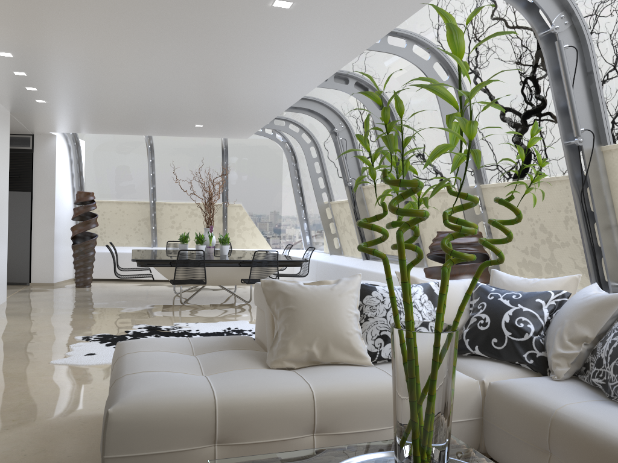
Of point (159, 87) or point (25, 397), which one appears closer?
point (25, 397)

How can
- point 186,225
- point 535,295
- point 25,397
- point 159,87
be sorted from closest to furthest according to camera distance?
point 535,295
point 25,397
point 159,87
point 186,225

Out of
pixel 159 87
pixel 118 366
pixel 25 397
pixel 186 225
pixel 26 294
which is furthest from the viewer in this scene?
pixel 186 225

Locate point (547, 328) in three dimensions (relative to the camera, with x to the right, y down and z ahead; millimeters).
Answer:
(1359, 556, 3054)

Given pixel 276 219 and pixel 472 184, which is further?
pixel 276 219

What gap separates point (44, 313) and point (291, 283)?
533cm

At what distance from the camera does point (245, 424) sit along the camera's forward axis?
2.38 m

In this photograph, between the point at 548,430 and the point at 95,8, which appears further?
the point at 95,8

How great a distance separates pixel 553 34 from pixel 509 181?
1.60 m

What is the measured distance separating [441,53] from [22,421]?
4.91 metres

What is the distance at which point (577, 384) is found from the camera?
2.61m

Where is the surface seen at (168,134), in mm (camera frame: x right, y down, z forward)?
(-2584, -1795, 9854)

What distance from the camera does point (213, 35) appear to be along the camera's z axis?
4.71 metres

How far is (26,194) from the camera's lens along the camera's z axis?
33.6 ft

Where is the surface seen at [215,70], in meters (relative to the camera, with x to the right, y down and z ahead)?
(-1.01, -1.73, 5.77)

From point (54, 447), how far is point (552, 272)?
4363 millimetres

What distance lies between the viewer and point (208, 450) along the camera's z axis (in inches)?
92.1

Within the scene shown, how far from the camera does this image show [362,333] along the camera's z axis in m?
3.07

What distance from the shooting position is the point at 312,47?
4962mm

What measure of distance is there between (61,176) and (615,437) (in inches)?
419

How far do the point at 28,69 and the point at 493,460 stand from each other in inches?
232

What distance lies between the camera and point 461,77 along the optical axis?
5.60m

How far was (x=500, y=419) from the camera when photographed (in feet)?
8.65
